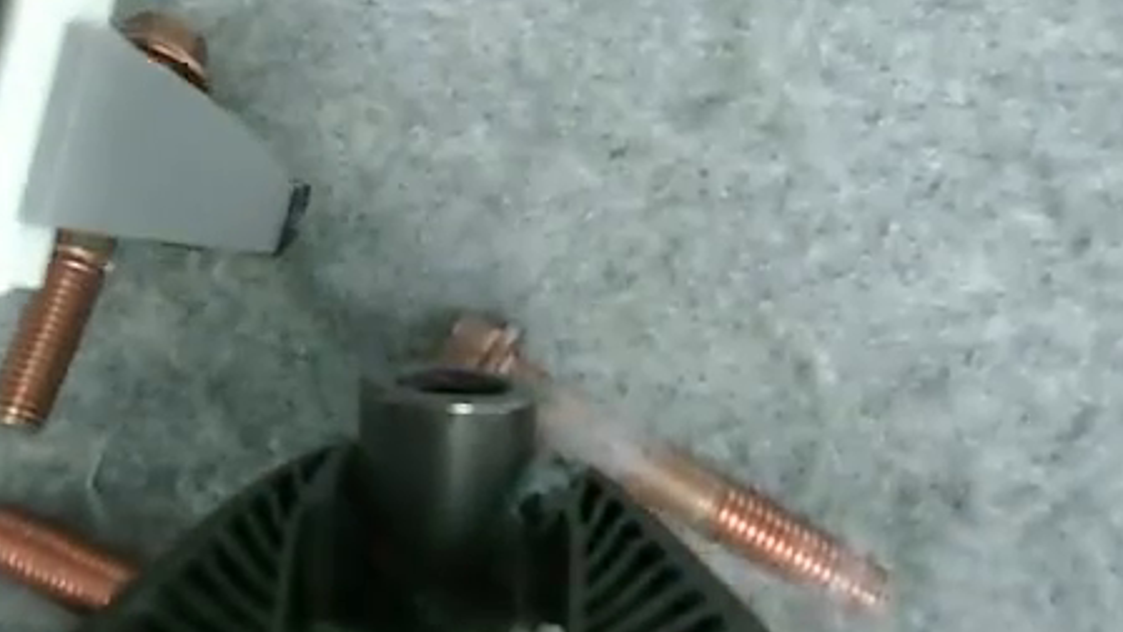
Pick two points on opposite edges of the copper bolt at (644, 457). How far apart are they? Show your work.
Real span: about 7.1 cm
Edge pixels: (452, 332), (872, 606)
Span in pixels = sqrt((872 - 452)^2 + (606 - 332)^2) = 501 px
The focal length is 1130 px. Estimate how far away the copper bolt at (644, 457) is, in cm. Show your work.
Distance = focal length * real span / span in pixels = 1130 * 7.1 / 501 = 16.0 cm
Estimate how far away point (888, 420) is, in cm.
17.3
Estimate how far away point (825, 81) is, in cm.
20.2
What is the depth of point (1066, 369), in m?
0.177
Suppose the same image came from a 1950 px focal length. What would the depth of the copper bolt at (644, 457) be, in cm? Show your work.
Distance = focal length * real span / span in pixels = 1950 * 7.1 / 501 = 27.6 cm
